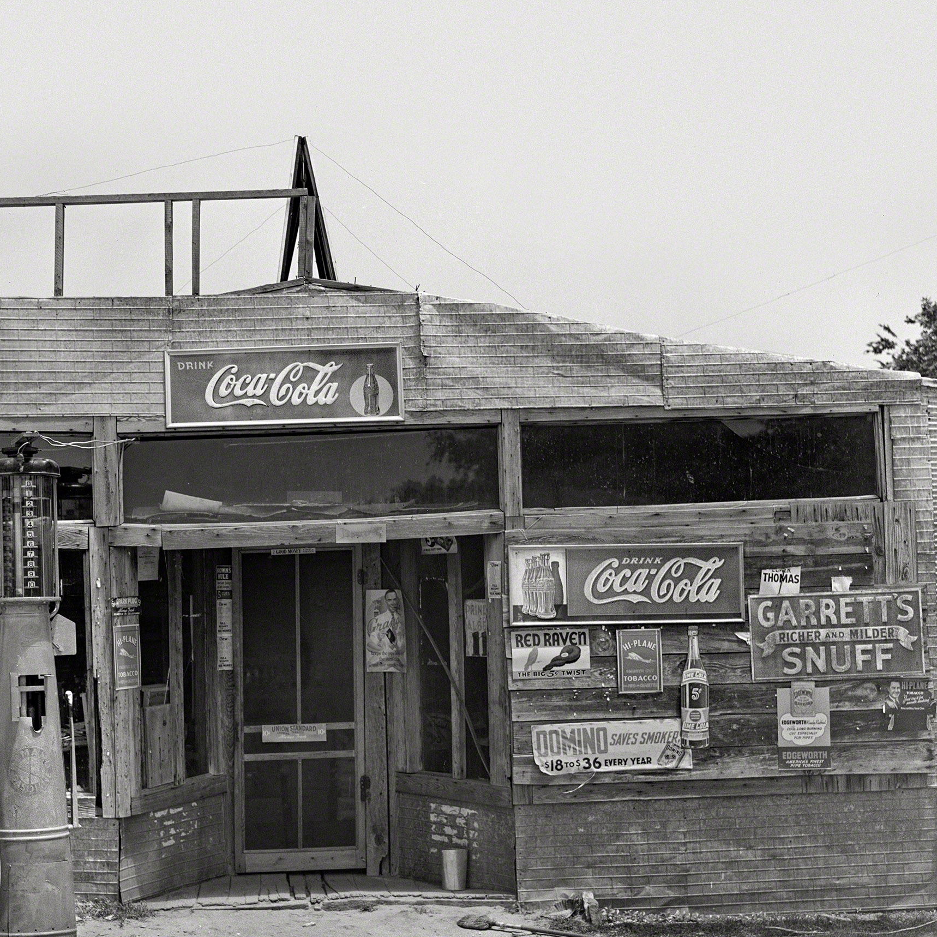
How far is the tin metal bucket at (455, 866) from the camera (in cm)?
965.6
